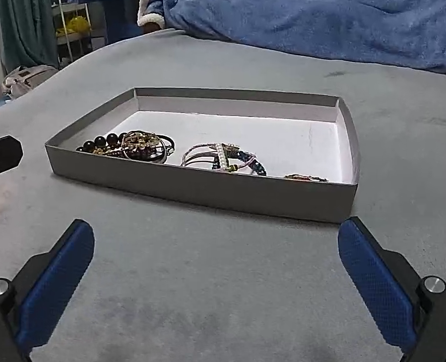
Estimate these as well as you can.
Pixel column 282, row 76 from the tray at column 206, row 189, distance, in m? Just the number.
0.424
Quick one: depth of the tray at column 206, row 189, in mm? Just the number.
236
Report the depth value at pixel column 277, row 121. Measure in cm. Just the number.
37.7
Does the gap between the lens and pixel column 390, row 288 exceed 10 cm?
No
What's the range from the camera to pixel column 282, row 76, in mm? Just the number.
578
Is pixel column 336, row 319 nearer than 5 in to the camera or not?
No
